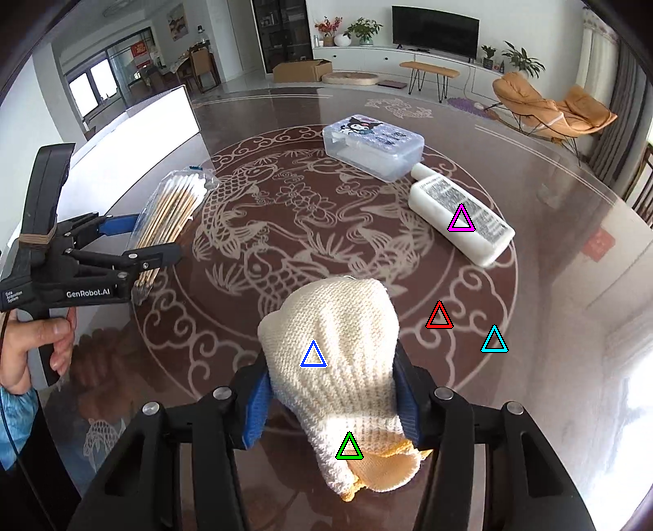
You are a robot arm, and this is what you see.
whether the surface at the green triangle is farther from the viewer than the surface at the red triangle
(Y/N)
N
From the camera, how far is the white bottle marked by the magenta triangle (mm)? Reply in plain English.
Maybe 166 millimetres.
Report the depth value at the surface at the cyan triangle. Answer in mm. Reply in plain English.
It's about 131 millimetres away.
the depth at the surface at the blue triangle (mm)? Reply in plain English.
That's 95 millimetres.
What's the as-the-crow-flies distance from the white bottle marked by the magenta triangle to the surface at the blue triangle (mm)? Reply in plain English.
I'd say 147 millimetres.
